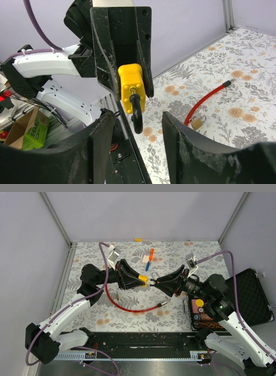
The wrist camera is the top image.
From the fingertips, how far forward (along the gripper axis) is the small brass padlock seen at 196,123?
0.185m
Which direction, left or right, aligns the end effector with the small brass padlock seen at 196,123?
right
